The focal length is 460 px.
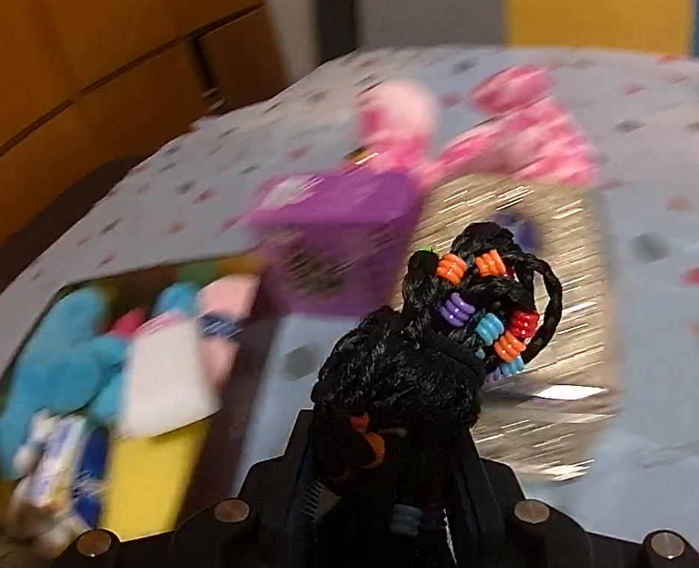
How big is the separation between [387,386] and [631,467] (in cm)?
21.1

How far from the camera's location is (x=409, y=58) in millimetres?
827

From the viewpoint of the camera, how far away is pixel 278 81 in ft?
4.845

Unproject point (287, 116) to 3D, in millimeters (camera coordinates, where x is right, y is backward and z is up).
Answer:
(-100, -701, 266)

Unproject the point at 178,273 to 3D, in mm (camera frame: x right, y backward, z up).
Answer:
(-155, -400, 10)

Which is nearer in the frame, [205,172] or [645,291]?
[645,291]

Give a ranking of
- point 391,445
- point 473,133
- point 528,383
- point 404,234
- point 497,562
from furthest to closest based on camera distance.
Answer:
1. point 473,133
2. point 404,234
3. point 528,383
4. point 391,445
5. point 497,562

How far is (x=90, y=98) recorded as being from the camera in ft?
3.105

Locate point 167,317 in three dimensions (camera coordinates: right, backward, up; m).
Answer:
(-0.155, -0.370, -0.028)

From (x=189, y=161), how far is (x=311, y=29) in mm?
915

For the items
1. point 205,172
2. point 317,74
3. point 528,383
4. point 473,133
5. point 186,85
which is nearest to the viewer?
point 528,383

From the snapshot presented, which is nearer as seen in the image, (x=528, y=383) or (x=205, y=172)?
(x=528, y=383)

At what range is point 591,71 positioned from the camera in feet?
1.956

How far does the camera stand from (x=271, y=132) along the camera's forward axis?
2.232ft

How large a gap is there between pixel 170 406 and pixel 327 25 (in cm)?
115.3

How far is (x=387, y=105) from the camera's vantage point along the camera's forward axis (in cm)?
36.6

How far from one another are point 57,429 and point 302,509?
0.281 metres

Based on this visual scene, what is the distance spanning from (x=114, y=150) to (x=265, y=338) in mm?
962

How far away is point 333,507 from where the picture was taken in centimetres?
10.1

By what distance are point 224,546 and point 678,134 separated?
0.630 meters

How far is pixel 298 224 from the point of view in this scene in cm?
30.4

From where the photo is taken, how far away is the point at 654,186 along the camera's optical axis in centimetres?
40.5

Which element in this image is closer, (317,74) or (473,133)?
(473,133)
